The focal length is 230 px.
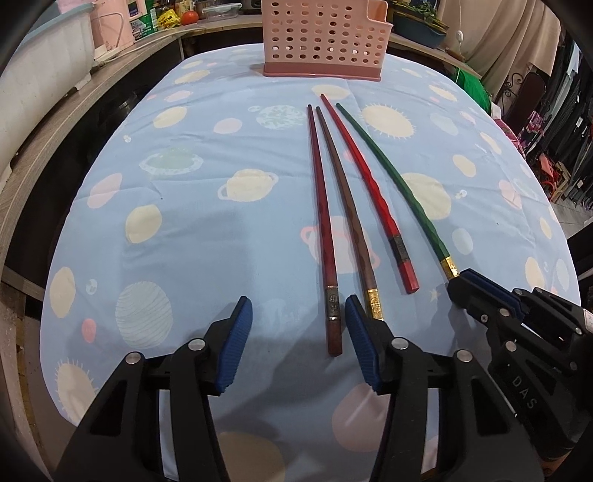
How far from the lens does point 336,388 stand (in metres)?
0.105

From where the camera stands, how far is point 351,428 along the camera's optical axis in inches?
3.66

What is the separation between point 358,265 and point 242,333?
8.1 cm

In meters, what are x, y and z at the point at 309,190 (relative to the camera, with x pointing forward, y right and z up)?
(0.166, 0.009, 0.037)

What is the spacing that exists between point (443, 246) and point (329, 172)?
10.6cm

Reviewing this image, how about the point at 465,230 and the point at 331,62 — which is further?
the point at 331,62

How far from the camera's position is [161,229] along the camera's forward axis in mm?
146

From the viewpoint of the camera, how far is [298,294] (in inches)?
5.13

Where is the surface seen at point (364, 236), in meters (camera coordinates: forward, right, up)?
(0.149, 0.045, 0.003)

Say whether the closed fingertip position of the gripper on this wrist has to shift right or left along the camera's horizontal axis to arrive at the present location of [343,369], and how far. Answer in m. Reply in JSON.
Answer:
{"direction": "right", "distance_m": 0.026}

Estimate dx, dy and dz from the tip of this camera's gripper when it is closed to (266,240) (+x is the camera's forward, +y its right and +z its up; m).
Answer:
(0.015, -0.019, 0.035)

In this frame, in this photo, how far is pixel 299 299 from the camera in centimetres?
12.9

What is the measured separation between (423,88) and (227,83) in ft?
1.094

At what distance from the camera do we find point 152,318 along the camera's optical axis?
4.60 inches

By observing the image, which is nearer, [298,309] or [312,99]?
[298,309]

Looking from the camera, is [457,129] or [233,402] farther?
[457,129]

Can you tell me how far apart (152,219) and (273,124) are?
143mm

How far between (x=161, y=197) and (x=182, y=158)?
45mm

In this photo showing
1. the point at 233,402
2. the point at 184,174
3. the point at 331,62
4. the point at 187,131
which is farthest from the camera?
the point at 331,62

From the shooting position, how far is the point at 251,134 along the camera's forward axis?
196mm

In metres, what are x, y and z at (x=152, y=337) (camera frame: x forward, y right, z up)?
(0.111, -0.090, -0.060)

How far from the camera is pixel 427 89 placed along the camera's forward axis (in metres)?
0.294

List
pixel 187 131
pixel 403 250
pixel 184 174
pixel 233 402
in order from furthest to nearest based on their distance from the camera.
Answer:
pixel 187 131 > pixel 184 174 > pixel 403 250 > pixel 233 402

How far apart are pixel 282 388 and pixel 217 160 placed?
0.177 m

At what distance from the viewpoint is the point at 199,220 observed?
15.0 centimetres

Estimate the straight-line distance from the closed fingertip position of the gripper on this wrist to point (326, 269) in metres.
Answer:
0.025

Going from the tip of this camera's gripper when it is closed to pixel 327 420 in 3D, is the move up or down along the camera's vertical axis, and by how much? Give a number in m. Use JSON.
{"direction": "down", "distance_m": 0.064}
